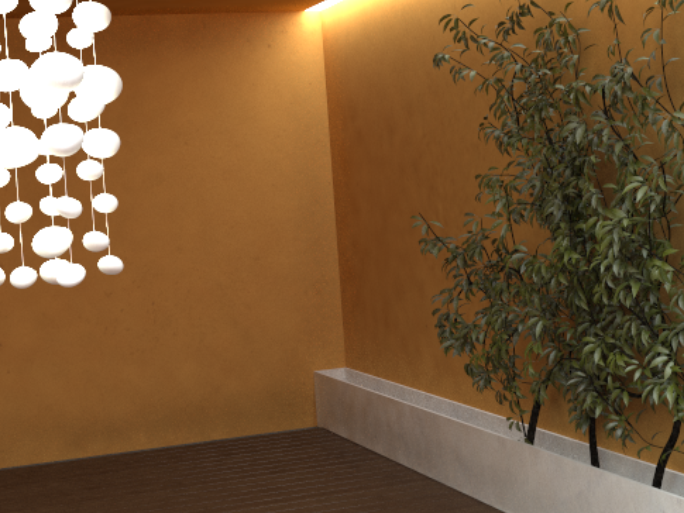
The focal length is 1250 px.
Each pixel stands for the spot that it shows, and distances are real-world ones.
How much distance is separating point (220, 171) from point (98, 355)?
1.54m

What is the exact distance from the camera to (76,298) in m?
8.45

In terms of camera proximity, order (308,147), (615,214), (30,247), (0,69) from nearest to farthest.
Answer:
(0,69), (615,214), (30,247), (308,147)

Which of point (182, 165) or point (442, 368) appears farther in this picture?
point (182, 165)

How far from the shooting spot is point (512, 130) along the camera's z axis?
619 cm

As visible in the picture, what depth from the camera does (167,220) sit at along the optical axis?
8.65 metres

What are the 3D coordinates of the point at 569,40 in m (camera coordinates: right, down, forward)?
(0.96, -0.92, 5.35)

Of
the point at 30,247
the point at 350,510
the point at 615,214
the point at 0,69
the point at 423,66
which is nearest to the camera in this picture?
the point at 0,69

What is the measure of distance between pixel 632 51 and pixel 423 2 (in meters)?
2.15

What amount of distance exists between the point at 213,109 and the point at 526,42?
3042 mm

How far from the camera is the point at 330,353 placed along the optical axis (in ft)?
29.9

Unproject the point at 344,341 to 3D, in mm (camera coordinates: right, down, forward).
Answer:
(17, 617, 9127)

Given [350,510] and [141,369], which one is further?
[141,369]

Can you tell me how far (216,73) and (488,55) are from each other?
2.64 m

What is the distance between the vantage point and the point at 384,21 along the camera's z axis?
7.96m

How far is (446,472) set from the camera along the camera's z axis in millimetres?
7078

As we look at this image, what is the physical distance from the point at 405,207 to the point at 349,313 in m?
1.36

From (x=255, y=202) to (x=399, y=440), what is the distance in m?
2.15

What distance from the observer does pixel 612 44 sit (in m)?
5.16

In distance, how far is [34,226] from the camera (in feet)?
27.3

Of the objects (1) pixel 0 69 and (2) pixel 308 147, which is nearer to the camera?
(1) pixel 0 69

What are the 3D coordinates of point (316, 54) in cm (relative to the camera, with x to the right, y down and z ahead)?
(-18, -146, 900)

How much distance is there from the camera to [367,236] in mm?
8544
